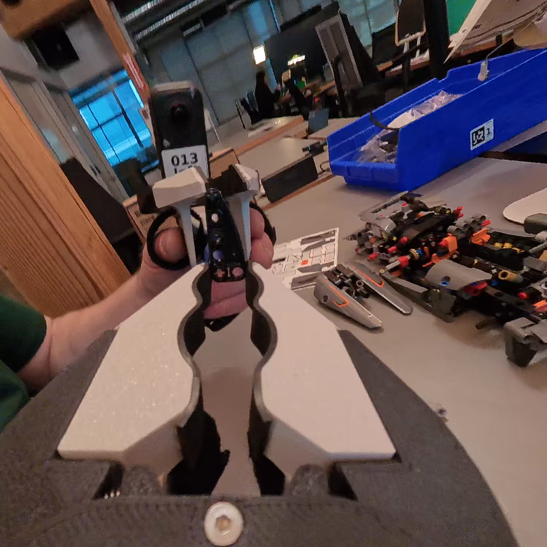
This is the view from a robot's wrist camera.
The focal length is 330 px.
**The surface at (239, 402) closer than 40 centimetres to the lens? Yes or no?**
Yes.

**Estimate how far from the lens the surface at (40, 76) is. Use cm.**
434.0 centimetres.

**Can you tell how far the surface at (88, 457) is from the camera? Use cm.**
5.6 centimetres.

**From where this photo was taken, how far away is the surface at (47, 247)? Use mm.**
622 millimetres.

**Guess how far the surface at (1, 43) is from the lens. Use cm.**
364.1 centimetres.

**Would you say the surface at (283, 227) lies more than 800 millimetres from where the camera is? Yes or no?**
No.

